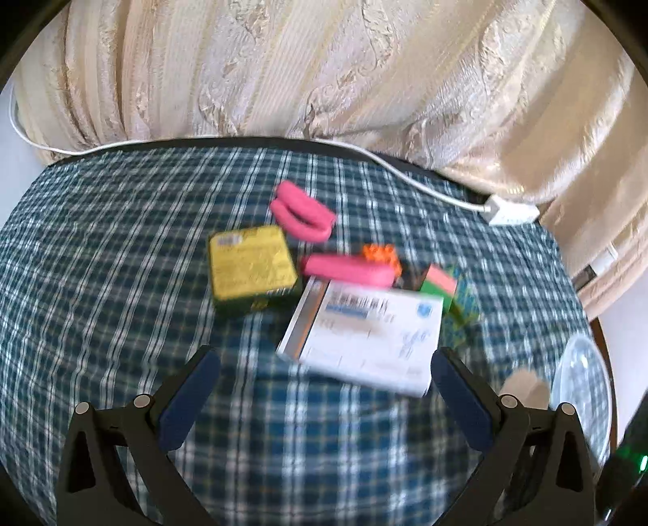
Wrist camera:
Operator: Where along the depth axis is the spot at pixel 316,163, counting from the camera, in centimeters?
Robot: Roughly 32.9 centimeters.
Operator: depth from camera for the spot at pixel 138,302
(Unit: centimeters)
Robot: Roughly 16.9 centimeters.
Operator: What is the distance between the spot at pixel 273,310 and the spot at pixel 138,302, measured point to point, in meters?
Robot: Roughly 0.122 meters.
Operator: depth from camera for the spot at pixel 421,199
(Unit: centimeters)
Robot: Roughly 32.8 centimeters.
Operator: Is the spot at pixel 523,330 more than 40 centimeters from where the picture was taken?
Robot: No.
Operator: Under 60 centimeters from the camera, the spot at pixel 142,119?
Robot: Yes.
